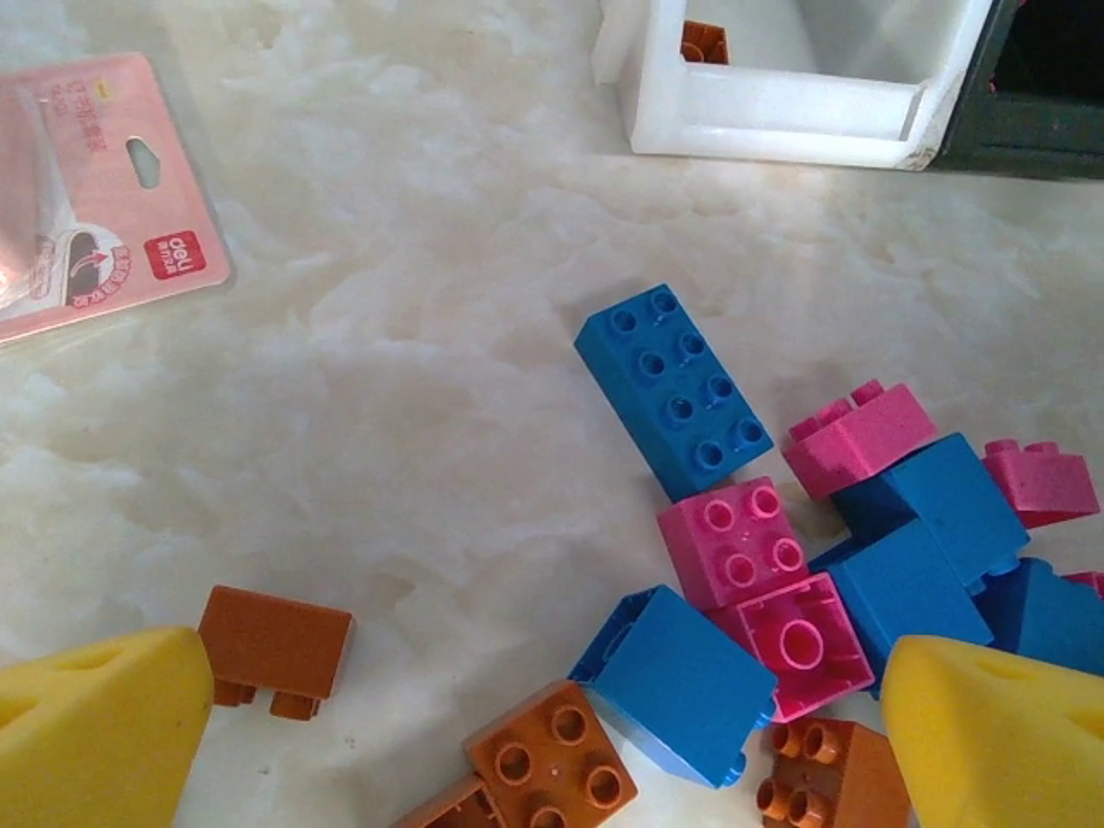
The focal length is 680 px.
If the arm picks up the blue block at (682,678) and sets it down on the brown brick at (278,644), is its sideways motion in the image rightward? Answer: no
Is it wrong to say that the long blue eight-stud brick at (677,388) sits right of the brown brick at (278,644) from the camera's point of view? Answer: no
